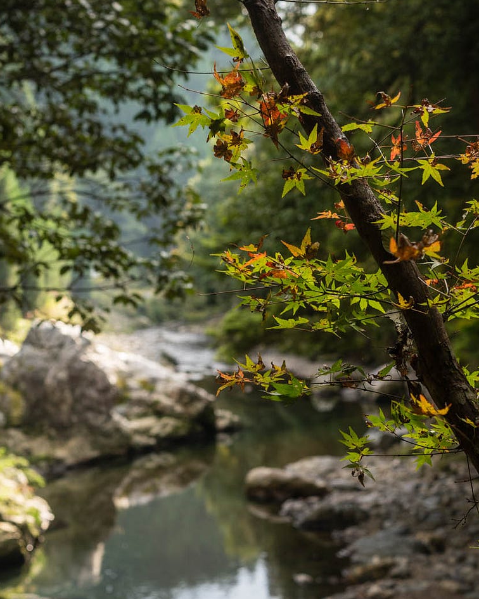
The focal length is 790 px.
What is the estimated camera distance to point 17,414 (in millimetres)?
20102

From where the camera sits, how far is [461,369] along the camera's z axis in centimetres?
159

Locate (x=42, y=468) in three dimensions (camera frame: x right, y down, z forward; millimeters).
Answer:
(-4706, 4026, 18407)

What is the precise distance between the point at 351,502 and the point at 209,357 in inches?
765

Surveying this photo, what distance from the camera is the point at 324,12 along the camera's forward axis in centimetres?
1393

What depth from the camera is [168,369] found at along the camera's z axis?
2369cm

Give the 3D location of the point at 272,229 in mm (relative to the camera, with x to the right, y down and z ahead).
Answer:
(459, -957, 11333)

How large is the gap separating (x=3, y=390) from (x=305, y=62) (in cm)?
1250

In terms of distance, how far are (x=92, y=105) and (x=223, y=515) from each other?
9.42 metres

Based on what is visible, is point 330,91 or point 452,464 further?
point 452,464

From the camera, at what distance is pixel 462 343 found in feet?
37.0

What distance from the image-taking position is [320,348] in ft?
71.8

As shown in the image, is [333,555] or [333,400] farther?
[333,400]

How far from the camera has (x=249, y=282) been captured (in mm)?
1636

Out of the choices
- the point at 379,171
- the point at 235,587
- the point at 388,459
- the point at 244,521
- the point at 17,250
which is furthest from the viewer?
the point at 388,459

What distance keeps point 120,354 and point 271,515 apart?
10966 mm

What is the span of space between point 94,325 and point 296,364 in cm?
2055

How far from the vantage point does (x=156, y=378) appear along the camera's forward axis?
22215 millimetres

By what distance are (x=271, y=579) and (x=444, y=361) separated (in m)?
9.81

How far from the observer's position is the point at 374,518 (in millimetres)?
12467

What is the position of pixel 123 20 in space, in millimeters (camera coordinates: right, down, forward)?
(-809, -1912, 5771)

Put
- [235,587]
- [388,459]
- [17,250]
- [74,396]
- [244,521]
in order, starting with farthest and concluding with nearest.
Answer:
[74,396]
[388,459]
[244,521]
[235,587]
[17,250]
